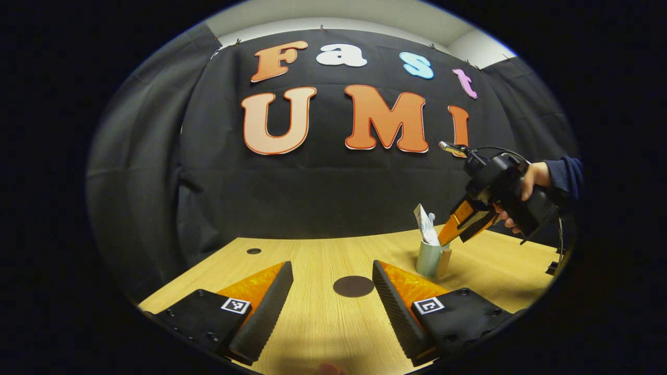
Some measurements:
point (407,235) camera depth ... 27 inches
true distance point (190,172) to the cup at pixel (431,257) ... 35 inches
distant one of the coaster at pixel (354,286), point (213,240) ... point (213,240)
the cup at pixel (431,257) depth (from camera) ... 13 inches
point (451,132) z-depth ... 27 inches
point (190,172) depth estimate ... 19 inches
point (367,255) observed depth ... 21 inches
